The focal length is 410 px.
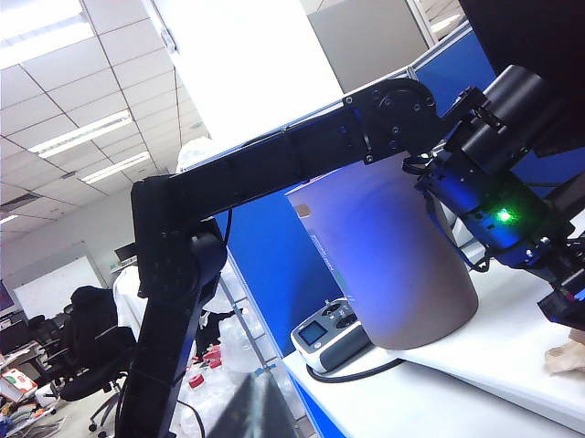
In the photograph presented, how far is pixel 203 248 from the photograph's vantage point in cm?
40.7

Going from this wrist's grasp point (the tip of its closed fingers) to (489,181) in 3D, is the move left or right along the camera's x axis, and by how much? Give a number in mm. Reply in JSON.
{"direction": "right", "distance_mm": 162}

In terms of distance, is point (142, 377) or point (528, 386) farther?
point (142, 377)

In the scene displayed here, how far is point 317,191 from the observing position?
51.8cm

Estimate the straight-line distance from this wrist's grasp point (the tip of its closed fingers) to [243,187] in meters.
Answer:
0.29

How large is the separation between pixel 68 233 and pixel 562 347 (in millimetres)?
6051

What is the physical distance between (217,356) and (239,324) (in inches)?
13.03

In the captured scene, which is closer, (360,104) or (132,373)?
(360,104)

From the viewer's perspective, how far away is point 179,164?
208.3cm

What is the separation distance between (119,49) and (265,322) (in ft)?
11.19

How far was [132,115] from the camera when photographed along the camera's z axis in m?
4.74

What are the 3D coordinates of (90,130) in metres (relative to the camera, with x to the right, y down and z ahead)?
(-2.241, -0.941, 4.528)

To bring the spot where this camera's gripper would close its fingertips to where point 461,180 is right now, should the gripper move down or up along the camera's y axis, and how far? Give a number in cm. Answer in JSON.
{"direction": "up", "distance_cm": 6.7}

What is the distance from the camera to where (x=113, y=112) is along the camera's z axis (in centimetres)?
450.6

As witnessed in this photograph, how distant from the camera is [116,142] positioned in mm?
5244

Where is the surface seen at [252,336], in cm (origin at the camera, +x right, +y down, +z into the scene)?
(-19.8, 52.2, 182.7)

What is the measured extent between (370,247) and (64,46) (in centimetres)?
345.6

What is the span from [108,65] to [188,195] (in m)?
3.81

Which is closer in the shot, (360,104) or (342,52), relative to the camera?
(360,104)

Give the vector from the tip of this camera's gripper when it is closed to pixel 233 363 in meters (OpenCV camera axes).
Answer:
(-0.278, 0.616, 1.766)

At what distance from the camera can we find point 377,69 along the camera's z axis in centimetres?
226.0

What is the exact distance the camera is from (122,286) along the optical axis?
8.848 ft

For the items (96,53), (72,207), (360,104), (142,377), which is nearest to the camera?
(360,104)

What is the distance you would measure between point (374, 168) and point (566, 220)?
21.6cm

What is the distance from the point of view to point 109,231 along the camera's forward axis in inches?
221.22

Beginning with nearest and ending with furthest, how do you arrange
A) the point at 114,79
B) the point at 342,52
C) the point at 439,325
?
the point at 439,325 → the point at 342,52 → the point at 114,79

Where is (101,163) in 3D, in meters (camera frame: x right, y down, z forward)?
(-2.647, -0.725, 5.618)
